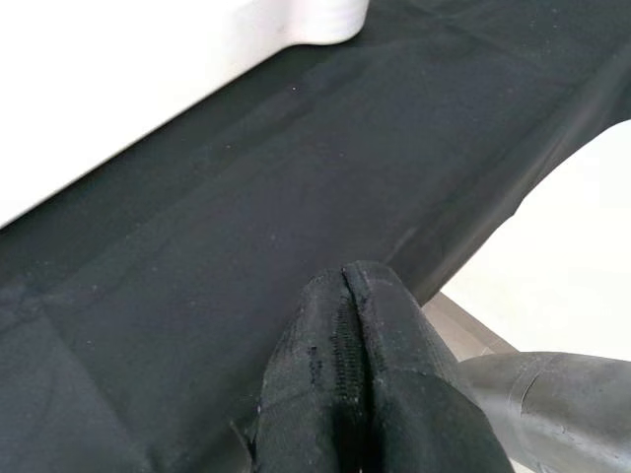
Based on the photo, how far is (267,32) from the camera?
0.730ft

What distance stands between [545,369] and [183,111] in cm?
33.2

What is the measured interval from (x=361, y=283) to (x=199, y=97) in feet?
0.538

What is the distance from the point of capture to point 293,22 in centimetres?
23.0

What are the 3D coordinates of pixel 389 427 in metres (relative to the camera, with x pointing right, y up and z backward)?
(0.009, -0.025, -0.054)

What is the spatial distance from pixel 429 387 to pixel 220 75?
19.7cm

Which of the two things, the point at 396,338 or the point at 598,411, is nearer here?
the point at 396,338

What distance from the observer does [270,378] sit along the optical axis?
6.7cm

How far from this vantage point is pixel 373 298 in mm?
75

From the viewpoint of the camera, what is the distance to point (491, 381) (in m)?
0.356

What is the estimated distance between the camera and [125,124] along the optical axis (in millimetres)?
182

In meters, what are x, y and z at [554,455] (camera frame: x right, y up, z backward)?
(0.169, -0.157, -0.290)

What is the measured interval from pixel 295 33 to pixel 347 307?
20.8 centimetres

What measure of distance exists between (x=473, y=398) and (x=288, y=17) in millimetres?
228

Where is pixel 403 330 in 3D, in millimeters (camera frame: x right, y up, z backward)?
(14, -15, -67)

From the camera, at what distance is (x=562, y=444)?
286 mm

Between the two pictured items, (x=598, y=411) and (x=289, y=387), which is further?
(x=598, y=411)

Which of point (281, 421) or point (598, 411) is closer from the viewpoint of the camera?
point (281, 421)

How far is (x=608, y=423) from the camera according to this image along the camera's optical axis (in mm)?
265

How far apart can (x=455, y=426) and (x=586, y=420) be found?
298 millimetres

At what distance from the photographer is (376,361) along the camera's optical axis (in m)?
0.063
